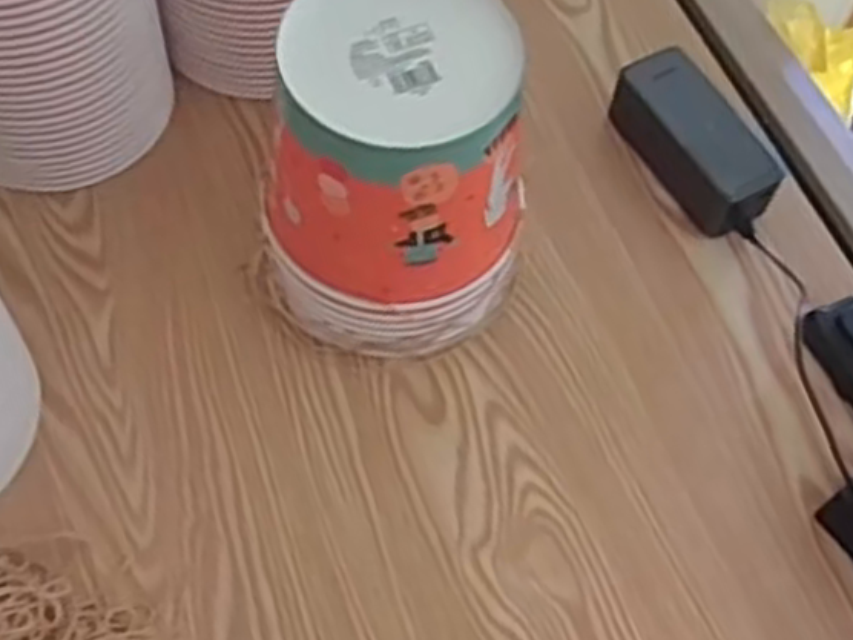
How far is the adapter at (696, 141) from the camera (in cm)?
77.2
